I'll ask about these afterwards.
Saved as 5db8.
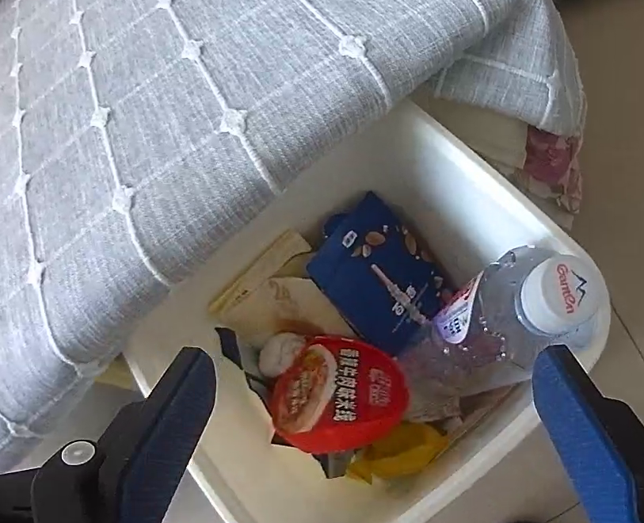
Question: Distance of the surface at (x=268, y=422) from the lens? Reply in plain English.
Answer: About 359mm from the camera.

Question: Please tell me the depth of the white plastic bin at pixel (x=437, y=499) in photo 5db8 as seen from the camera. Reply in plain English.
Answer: Estimated at 200mm.

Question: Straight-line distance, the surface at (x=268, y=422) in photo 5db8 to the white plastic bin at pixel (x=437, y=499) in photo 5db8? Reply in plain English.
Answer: It's about 184mm.

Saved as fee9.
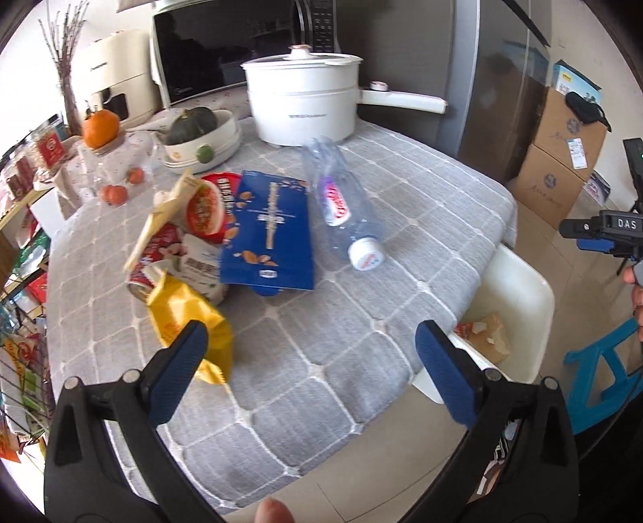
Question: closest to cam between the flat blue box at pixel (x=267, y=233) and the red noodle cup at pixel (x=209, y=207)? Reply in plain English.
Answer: Closer: the flat blue box

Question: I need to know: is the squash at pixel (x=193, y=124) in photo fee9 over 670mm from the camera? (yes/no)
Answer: no

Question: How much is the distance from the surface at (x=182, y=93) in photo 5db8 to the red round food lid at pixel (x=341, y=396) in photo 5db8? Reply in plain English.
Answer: Close to 223mm.

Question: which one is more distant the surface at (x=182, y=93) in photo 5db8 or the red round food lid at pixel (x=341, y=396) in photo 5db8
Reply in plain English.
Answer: The red round food lid at pixel (x=341, y=396) in photo 5db8, by depth.

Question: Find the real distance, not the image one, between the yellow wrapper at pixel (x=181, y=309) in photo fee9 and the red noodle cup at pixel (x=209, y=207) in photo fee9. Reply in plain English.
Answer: Looks like 165mm.

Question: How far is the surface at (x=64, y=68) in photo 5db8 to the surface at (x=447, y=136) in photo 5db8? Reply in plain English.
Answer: Around 280mm.

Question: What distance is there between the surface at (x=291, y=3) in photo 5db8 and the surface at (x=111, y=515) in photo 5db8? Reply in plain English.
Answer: Roughly 270mm.

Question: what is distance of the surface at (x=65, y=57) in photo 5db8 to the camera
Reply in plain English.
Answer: I'd say 315mm.

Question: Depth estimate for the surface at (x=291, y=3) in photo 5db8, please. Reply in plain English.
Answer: 256mm.

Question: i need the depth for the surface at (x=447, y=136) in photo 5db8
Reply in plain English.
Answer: The camera is 259mm from the surface at (x=447, y=136) in photo 5db8.

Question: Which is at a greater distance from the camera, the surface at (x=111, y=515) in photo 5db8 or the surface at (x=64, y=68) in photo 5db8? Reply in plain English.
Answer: The surface at (x=64, y=68) in photo 5db8 lies farther out.

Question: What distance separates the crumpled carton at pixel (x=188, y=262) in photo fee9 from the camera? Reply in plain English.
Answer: The depth is 230mm.

